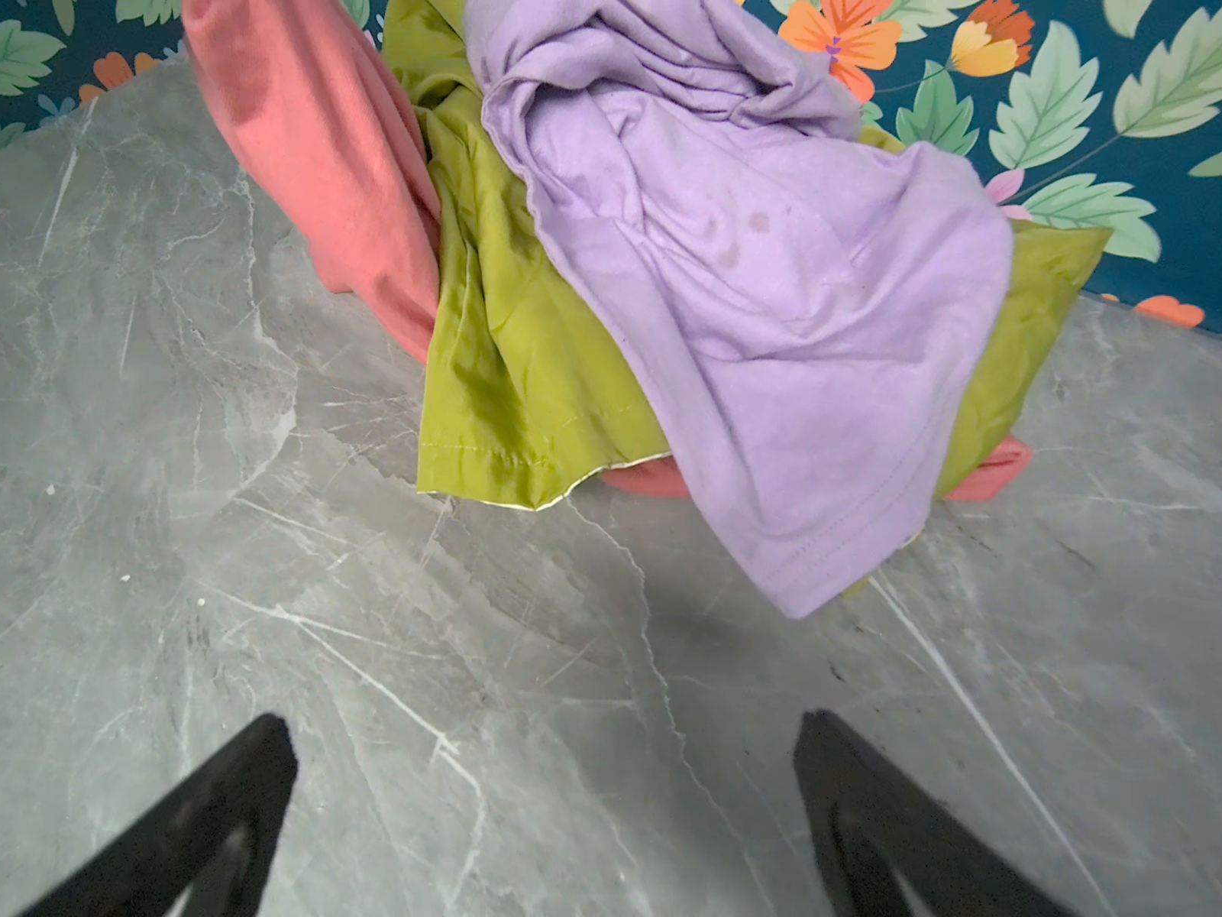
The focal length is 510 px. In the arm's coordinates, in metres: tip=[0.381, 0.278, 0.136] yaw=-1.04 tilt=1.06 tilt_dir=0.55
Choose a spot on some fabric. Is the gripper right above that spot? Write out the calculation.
Fabric: at (537, 412)
Where the gripper would land: (542, 776)
Error right in the image ≈ 0.000 m
Error up in the image ≈ 0.114 m
Image right, in the arm's axes = (cos(yaw), sin(yaw)) = (cos(-1.04), sin(-1.04)) = (0.506, -0.862)
Image up, in the arm's axes = (-sin(yaw), cos(yaw)) = (0.862, 0.506)
Move = error right × image right + error up × image up = 0.000 × (0.506, -0.862) + 0.114 × (0.862, 0.506) = (0.098, 0.058) m
Target = tip + move = (0.381, 0.278) + (0.098, 0.058) = (0.479, 0.336) m
Distance to move = √(0.098² + 0.058²) = 0.114 m
Lined up (within 0.02 m)? 0.114 ≥ 0.02, so no
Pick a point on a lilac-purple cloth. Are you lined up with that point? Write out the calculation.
Lilac-purple cloth: at (787, 265)
Where the gripper would land: (542, 776)
Error right in the image ≈ 0.107 m
Error up in the image ≈ 0.173 m
Image right, in the arm's axes = (cos(yaw), sin(yaw)) = (cos(-1.04), sin(-1.04)) = (0.506, -0.862)
Image up, in the arm's axes = (-sin(yaw), cos(yaw)) = (0.862, 0.506)
Move = error right × image right + error up × image up = 0.107 × (0.506, -0.862) + 0.173 × (0.862, 0.506) = (0.203, -0.005) m
Target = tip + move = (0.381, 0.278) + (0.203, -0.005) = (0.584, 0.273) m
Distance to move = √(0.203² + (-0.005)²) = 0.203 m
Lined up (within 0.02 m)? 0.203 ≥ 0.02, so no
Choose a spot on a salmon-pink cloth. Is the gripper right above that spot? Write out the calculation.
Salmon-pink cloth: at (303, 93)
Where the gripper would land: (542, 776)
Error right in the image ≈ -0.080 m
Error up in the image ≈ 0.182 m
Image right, in the arm's axes = (cos(yaw), sin(yaw)) = (cos(-1.04), sin(-1.04)) = (0.506, -0.862)
Image up, in the arm's axes = (-sin(yaw), cos(yaw)) = (0.862, 0.506)
Move = error right × image right + error up × image up = -0.080 × (0.506, -0.862) + 0.182 × (0.862, 0.506) = (0.116, 0.161) m
Target = tip + move = (0.381, 0.278) + (0.116, 0.161) = (0.497, 0.439) m
Distance to move = √(0.116² + 0.161²) = 0.198 m
Lined up (within 0.02 m)? 0.198 ≥ 0.02, so no
